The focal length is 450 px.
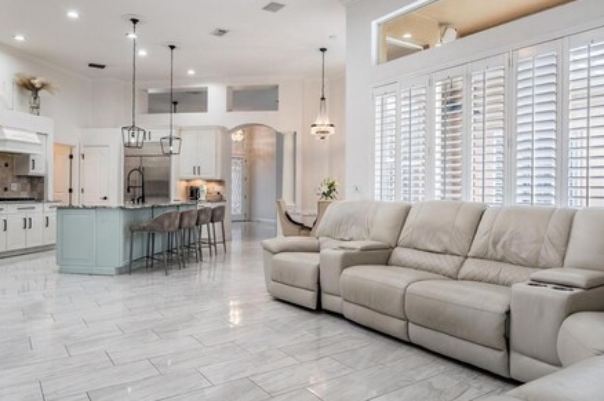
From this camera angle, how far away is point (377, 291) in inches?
138

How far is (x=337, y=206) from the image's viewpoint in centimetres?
519

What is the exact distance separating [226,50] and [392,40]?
391cm

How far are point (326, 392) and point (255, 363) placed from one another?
627mm

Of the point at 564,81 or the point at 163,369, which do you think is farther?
the point at 564,81

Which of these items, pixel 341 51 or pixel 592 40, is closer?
pixel 592 40

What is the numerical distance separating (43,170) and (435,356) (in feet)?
27.0

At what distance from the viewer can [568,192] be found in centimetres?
363

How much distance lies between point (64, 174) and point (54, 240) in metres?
2.05

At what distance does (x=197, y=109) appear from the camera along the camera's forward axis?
12.2 metres

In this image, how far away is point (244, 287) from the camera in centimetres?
544

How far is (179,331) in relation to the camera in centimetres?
372

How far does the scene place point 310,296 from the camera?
13.9 feet

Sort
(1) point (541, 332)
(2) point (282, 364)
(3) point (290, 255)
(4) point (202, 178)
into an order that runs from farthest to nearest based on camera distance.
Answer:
(4) point (202, 178) > (3) point (290, 255) > (2) point (282, 364) > (1) point (541, 332)

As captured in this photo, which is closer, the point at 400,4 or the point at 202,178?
the point at 400,4

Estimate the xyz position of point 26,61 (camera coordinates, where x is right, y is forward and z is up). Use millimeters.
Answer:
(-5329, 8859, 2697)

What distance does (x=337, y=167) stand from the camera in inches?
388

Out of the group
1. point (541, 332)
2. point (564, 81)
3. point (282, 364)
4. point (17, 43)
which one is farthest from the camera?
point (17, 43)

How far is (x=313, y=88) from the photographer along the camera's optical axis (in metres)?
10.2

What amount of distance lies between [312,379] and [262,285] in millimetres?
2812

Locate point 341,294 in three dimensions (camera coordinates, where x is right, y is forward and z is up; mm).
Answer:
(348, 3943, -825)

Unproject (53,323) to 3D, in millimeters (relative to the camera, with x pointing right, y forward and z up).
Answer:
(-2168, 3940, -1071)

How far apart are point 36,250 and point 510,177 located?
320 inches
